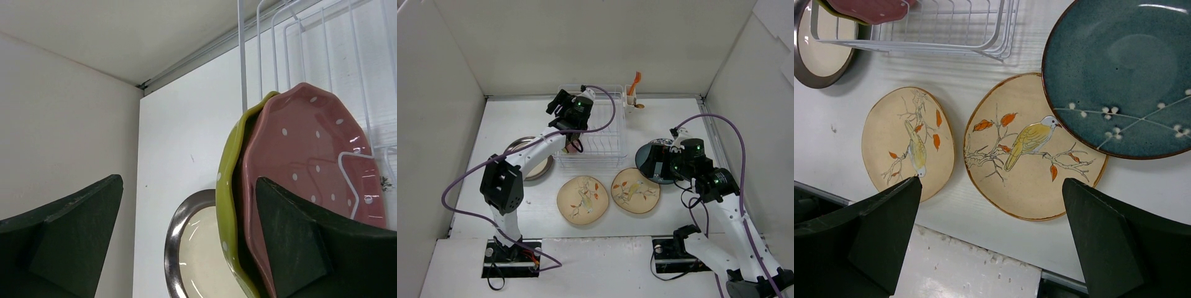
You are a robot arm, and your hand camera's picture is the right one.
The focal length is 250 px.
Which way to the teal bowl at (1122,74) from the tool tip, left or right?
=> Right.
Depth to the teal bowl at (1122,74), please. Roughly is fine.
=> Approximately 0.29 m.
